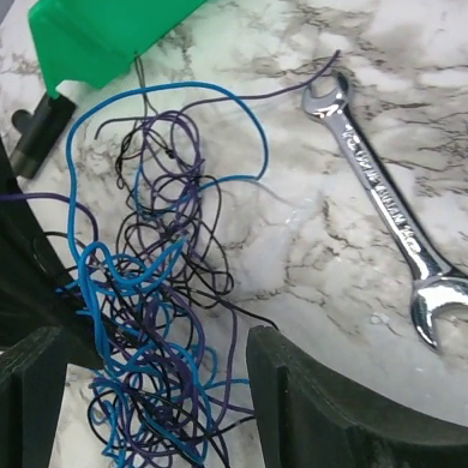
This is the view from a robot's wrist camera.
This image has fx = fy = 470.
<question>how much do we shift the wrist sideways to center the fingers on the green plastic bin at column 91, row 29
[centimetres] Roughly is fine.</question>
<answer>Just about 5 cm left.</answer>
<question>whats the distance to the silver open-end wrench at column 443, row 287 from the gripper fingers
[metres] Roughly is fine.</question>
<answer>0.11 m in a straight line.</answer>
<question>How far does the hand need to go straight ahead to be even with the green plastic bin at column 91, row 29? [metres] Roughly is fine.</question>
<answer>About 0.25 m.</answer>
